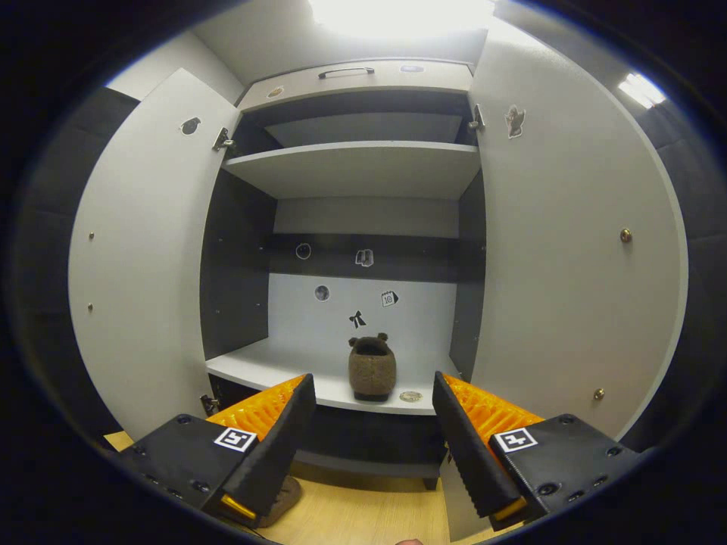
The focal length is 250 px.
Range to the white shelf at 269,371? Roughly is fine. 0.39 m
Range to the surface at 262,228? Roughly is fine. 0.58 m
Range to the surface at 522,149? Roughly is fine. 0.17 m
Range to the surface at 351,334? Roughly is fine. 0.59 m
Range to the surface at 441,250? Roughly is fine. 0.56 m
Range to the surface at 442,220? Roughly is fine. 0.57 m
